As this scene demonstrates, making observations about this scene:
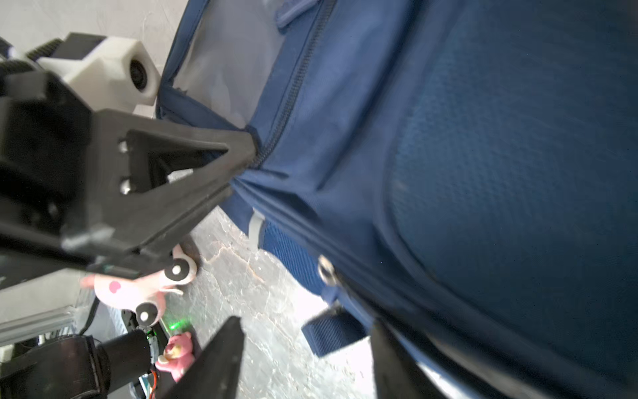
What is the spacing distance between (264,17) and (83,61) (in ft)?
0.370

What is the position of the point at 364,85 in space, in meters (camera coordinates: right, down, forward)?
(0.023, -0.042, 0.088)

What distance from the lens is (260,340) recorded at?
0.830 feet

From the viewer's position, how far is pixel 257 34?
147 millimetres

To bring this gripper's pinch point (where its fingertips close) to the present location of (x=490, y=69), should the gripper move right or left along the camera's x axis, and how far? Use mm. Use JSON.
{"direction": "right", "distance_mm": 53}

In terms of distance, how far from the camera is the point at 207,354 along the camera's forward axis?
0.070 metres

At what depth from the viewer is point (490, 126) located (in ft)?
0.213

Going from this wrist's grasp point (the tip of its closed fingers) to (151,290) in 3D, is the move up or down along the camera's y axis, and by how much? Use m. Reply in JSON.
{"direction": "down", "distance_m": 0.058}

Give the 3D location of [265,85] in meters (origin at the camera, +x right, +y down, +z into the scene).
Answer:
(-0.024, -0.062, 0.131)

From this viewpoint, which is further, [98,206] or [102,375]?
[102,375]

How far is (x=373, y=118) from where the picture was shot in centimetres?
9.0

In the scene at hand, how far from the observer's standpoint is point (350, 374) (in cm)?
19.9

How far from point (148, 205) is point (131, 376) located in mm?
355

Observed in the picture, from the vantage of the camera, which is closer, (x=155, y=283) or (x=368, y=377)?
(x=368, y=377)

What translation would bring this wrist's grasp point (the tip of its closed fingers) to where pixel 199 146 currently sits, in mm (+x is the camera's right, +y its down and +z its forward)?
(-60, -79, 35)

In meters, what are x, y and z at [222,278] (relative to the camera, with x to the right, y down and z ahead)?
(-0.107, 0.096, 0.288)

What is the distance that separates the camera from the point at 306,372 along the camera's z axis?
22.1 centimetres

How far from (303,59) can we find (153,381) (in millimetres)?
449

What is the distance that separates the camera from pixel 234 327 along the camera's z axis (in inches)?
3.33

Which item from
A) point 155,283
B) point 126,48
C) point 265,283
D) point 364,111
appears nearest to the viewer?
point 364,111

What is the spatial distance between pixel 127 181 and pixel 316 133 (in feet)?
0.311

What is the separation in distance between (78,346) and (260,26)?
41.0cm

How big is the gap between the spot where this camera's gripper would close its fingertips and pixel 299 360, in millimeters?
167

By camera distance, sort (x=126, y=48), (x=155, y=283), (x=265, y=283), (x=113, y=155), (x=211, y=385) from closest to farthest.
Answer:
(x=211, y=385)
(x=113, y=155)
(x=126, y=48)
(x=265, y=283)
(x=155, y=283)

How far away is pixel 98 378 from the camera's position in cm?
28.4

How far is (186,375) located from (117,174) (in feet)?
0.312

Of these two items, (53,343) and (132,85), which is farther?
(53,343)
